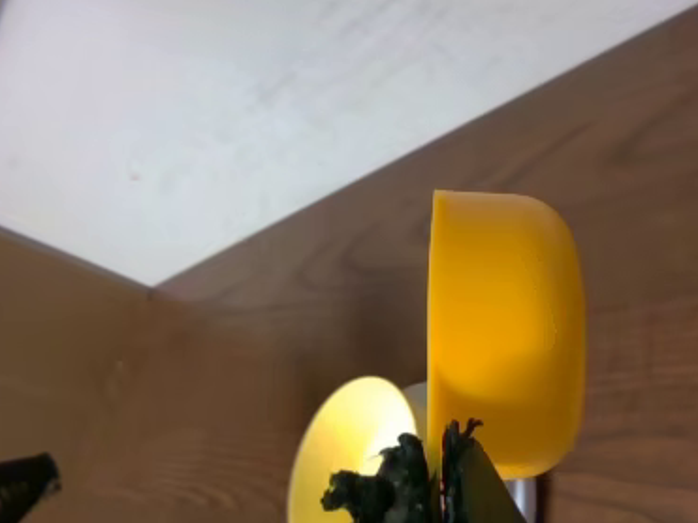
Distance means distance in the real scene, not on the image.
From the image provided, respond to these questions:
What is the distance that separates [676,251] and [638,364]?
0.071 m

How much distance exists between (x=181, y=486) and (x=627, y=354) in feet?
1.806

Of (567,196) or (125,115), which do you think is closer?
(567,196)

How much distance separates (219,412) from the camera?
0.712 m

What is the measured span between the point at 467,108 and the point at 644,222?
0.740 feet

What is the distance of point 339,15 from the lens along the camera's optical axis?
48.7 centimetres

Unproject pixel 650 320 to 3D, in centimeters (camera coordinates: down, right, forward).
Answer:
(3.4, 17.3, 33.3)

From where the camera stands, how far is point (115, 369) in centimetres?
106.5

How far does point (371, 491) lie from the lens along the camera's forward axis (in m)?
0.081

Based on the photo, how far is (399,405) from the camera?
357 millimetres

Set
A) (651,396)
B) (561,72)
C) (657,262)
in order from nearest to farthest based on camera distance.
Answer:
(651,396), (657,262), (561,72)

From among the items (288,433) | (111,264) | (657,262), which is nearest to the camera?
(657,262)

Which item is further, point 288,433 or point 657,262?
point 288,433

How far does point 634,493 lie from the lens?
0.979 feet

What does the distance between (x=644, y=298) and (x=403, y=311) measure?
0.220 m

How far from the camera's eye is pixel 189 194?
0.797 metres

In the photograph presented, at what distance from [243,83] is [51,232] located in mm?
555

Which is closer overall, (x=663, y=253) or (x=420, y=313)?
(x=663, y=253)

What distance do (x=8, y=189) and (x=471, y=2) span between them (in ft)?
2.360

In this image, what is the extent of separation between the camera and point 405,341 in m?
0.501

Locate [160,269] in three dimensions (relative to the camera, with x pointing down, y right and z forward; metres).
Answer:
(0.015, -0.304, 1.042)

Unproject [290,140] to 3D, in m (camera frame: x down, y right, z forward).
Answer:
(-0.125, -0.058, 0.647)

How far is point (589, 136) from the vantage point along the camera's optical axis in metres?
0.430
